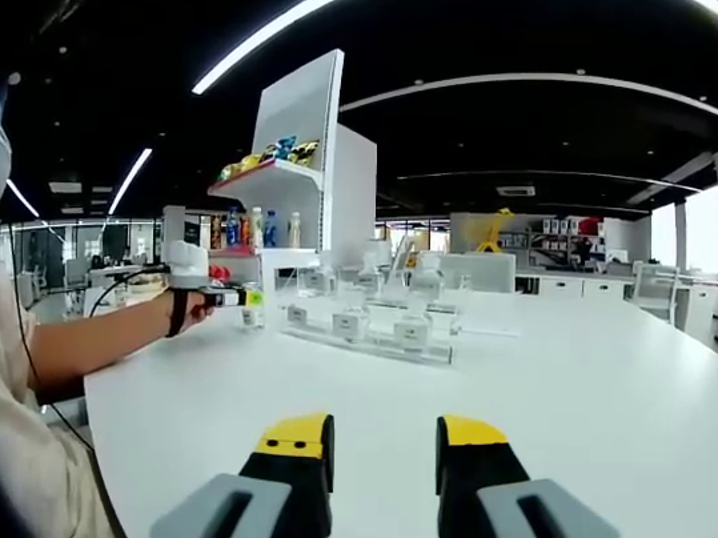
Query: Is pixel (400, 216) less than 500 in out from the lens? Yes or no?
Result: yes
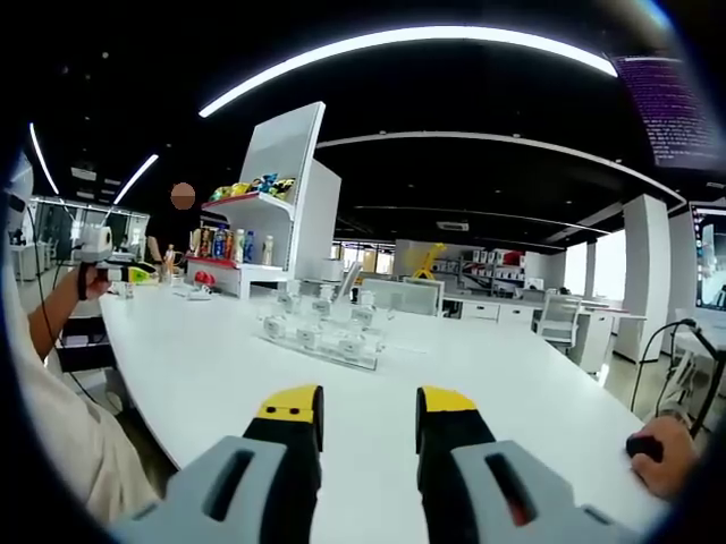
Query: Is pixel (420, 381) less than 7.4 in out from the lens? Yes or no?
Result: no
